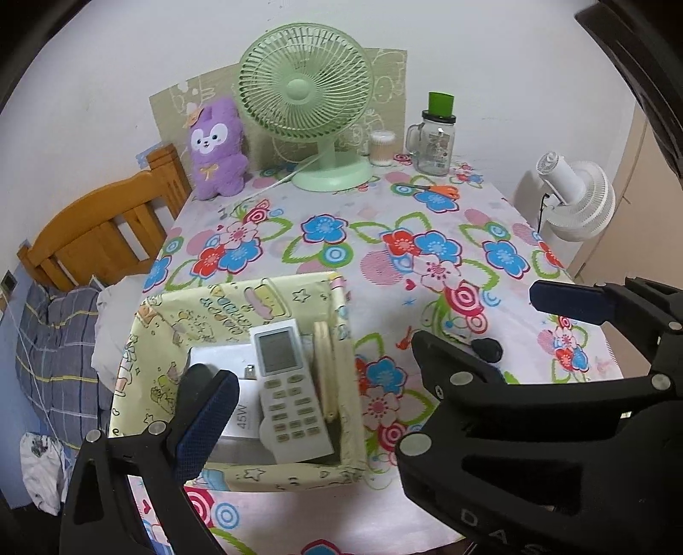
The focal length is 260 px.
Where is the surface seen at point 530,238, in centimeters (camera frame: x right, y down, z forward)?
(33.0, -10.6, 37.2)

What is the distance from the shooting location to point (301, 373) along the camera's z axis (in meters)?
0.20

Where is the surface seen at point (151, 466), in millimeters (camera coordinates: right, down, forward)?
(-55, 48, 48)

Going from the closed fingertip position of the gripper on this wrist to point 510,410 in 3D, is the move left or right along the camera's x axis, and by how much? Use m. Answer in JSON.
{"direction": "right", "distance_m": 0.040}

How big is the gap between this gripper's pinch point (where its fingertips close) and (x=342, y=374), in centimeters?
3.1

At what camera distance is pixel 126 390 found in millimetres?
153

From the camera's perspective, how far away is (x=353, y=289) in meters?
0.32

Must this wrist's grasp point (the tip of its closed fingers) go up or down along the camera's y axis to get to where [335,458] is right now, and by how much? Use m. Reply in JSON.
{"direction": "down", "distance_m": 0.087}

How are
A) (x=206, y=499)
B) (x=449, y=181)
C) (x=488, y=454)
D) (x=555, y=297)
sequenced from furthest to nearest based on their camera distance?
(x=449, y=181)
(x=206, y=499)
(x=555, y=297)
(x=488, y=454)

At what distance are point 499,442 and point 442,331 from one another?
0.810ft

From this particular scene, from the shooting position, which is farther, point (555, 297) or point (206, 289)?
point (206, 289)

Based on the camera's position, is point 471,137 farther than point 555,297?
Yes

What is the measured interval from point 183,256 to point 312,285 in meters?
0.31

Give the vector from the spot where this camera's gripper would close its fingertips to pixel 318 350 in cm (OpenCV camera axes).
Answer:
(-1.9, 0.4, 6.2)

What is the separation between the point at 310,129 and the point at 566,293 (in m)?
0.41

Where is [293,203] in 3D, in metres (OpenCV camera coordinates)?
(-0.092, -0.174, 0.455)

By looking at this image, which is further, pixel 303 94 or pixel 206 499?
pixel 303 94

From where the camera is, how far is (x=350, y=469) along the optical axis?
120mm

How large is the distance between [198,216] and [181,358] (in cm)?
34.3

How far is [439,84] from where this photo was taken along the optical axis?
17.35 inches

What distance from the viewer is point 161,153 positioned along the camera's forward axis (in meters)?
0.43

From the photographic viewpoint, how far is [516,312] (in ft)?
0.93

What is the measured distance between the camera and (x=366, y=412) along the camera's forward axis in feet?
0.76

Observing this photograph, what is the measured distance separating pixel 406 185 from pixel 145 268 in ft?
2.57

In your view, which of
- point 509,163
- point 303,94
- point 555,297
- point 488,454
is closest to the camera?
point 488,454

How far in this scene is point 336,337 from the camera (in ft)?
0.57

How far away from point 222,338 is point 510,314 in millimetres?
337
